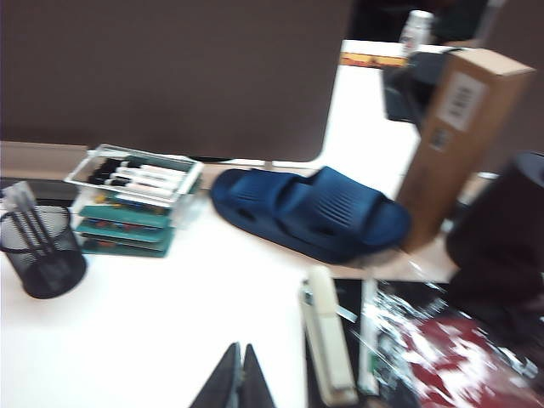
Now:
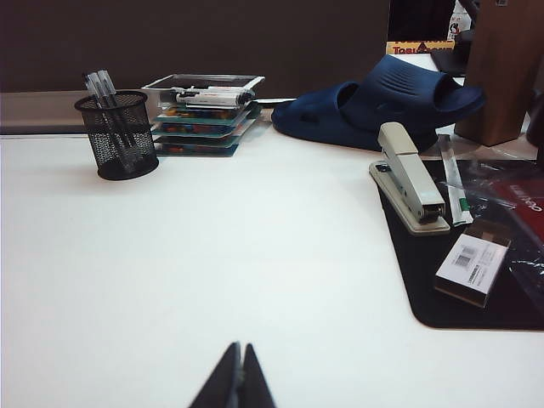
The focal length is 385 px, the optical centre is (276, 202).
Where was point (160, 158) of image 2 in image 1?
[88, 257]
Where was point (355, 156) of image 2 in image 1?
[288, 265]
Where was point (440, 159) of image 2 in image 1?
[364, 279]
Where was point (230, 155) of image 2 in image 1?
[164, 255]
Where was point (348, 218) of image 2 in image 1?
[272, 373]
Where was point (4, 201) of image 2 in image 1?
out of view
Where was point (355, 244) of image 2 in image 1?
out of view
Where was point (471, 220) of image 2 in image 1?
[376, 390]
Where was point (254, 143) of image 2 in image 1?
[191, 230]
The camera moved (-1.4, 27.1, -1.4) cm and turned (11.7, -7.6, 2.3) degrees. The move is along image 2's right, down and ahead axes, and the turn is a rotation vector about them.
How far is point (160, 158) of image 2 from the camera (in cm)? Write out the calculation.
Match in image 1: (88, 257)
Lens distortion: small
Without the rotation = (88, 257) rotated by (-11.7, 7.6, -2.3) degrees = (144, 342)
Disparity in y = 342 - 158 = 184 px
Pixels from centre = 342 - 202 = 140 px
Depth = (focal length × move down - pixels from centre × move ahead) / disparity = (385 × 27.1 - 140 × (-1.4)) / 184 = (10433.5 - (-196)) / 184 = 10629.5 / 184 = 57.8 cm
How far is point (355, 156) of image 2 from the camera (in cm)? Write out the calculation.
Match in image 1: (288, 265)
Lens distortion: small
Without the rotation = (288, 265) rotated by (-11.7, 7.6, -2.3) degrees = (346, 350)
Disparity in y = 350 - 156 = 194 px
Pixels from centre = 350 - 202 = 148 px
Depth = (focal length × move down - pixels from centre × move ahead) / disparity = (385 × 27.1 - 148 × (-1.4)) / 194 = (10433.5 - (-207.2)) / 194 = 10640.7 / 194 = 54.8 cm
